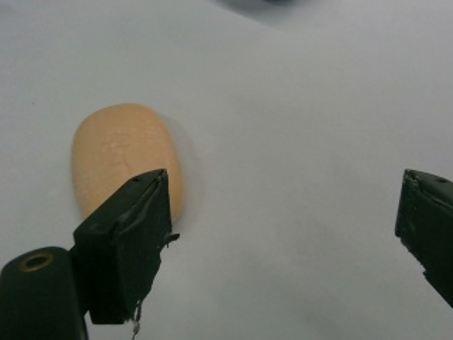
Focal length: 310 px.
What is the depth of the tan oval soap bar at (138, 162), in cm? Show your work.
True size ~ 5.9 cm
Edge pixels: (71, 162), (179, 162)
Apparent size = 179 - 71 = 108 px
Depth = focal length * true size / apparent size = 310 * 5.9 / 108 = 16.9 cm
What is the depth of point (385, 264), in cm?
16.8
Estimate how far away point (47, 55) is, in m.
0.248
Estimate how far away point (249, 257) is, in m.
0.169
